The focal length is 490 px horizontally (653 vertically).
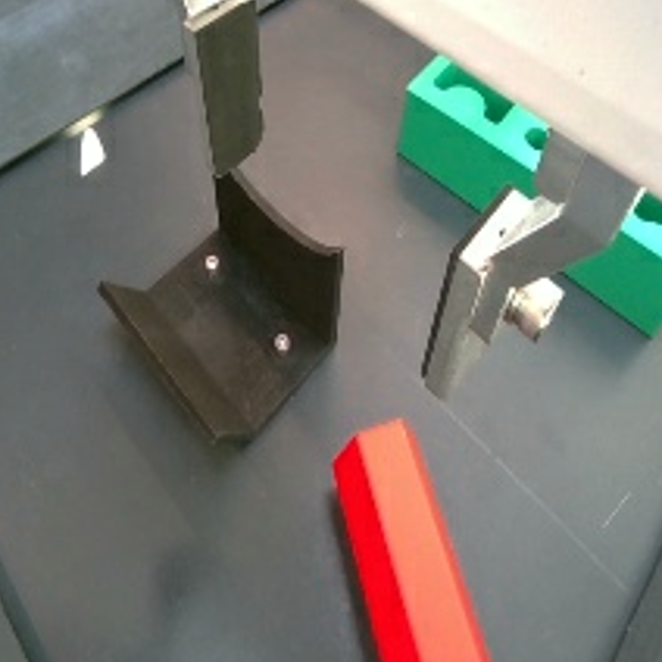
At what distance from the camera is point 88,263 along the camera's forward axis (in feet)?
1.191

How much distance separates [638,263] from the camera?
343 mm

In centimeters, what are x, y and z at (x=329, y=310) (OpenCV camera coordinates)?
(-0.1, -1.0, 31.6)

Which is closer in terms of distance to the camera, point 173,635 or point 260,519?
point 173,635

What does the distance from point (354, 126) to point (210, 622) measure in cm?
33.7

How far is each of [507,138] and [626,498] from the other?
20.5cm

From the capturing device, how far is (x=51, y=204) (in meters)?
0.389

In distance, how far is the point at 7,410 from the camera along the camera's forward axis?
0.305 m

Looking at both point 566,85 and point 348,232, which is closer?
point 566,85

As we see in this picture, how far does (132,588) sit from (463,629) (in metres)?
0.175

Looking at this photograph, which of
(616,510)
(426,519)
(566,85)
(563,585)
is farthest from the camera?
(616,510)

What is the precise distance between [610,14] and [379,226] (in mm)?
335

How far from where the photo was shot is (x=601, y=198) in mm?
95

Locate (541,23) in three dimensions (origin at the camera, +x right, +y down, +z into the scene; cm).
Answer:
(3.0, -3.3, 7.1)

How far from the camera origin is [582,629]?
27.0 centimetres

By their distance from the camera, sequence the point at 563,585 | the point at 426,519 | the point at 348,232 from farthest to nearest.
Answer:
the point at 348,232, the point at 563,585, the point at 426,519

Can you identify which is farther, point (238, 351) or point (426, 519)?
point (238, 351)

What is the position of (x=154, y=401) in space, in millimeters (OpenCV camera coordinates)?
(-116, 35, 315)

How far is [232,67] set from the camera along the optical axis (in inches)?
5.94

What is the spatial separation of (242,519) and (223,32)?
0.677 feet

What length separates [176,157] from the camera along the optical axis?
42.1 centimetres

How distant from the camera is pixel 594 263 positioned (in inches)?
14.35

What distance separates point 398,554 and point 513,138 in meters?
0.259
